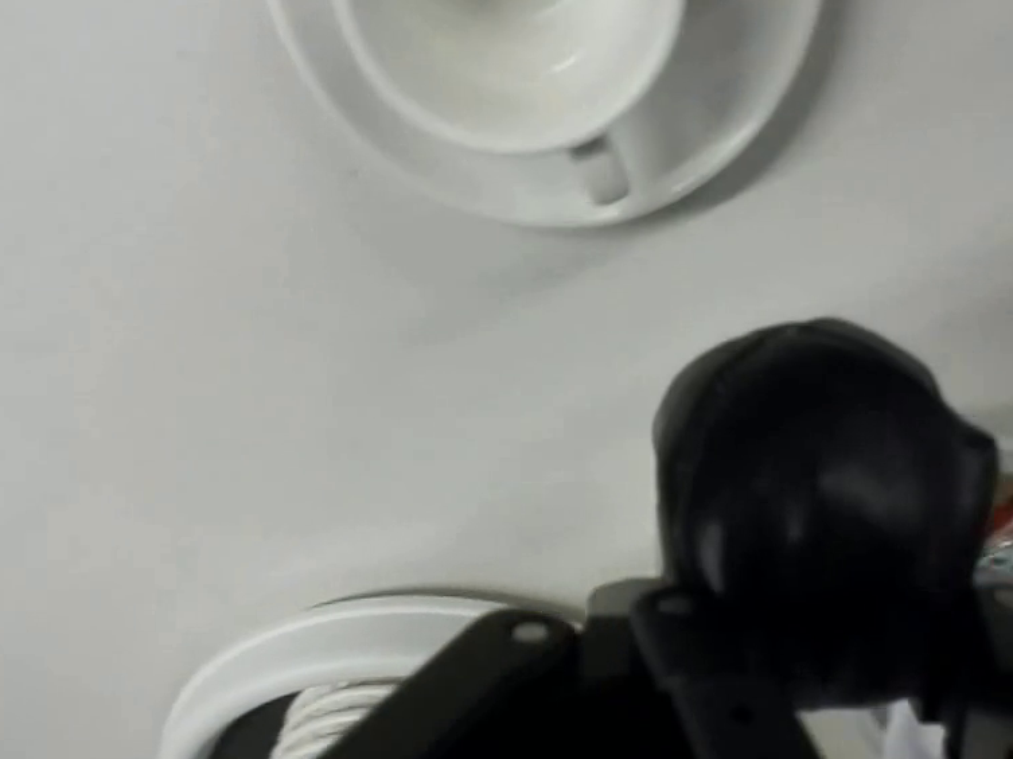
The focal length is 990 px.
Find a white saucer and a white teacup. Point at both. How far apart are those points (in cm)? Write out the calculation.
White saucer: at (663, 127), depth ≈ 23.5 cm
White teacup: at (514, 35), depth ≈ 19.8 cm
Difference across the image ≈ 3.3 cm
Depth difference = 23.5 - 19.8 = 3.7 cm
Straight-line distance = √(difference across the image² + depth difference²) = √(3.3² + 3.7²) = 5.0 cm
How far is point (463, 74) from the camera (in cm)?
19.6
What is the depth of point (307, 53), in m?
0.222
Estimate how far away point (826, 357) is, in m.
0.134
